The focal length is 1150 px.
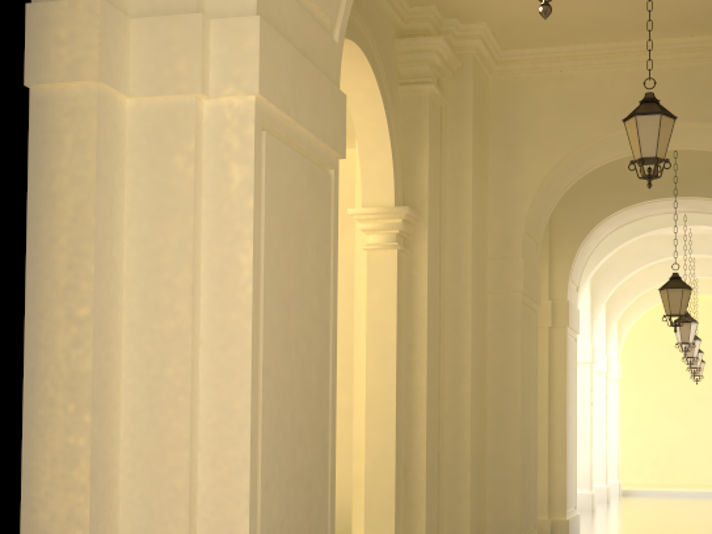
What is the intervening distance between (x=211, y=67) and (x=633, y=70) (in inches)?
357

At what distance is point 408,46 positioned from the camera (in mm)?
13207

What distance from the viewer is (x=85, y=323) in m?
6.02

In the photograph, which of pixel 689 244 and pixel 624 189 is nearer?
pixel 624 189

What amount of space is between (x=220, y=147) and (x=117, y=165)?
55 cm

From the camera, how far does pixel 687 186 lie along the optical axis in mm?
18324

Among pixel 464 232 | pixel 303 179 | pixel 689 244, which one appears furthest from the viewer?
pixel 689 244

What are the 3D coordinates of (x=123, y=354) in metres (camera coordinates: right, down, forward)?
(-1.24, 0.48, 6.27)

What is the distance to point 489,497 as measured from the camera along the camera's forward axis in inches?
555

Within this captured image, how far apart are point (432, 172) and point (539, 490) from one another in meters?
7.15

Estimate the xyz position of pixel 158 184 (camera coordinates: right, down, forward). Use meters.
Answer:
(-1.05, -0.43, 6.34)

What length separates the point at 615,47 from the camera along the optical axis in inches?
561

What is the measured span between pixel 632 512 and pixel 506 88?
14.8 meters

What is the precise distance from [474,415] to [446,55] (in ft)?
13.7

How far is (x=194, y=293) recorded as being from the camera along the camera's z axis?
6221 mm

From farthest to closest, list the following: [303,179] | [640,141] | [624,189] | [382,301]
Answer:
[624,189], [382,301], [640,141], [303,179]

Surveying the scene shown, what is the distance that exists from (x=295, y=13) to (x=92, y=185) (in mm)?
1691

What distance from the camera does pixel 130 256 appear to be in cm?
633

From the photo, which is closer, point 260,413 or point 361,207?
point 260,413

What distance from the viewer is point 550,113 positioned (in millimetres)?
14571

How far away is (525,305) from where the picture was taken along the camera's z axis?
14.8m

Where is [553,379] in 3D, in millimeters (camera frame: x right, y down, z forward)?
(3233, 1837, 18521)

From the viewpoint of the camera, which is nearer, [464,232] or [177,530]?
[177,530]
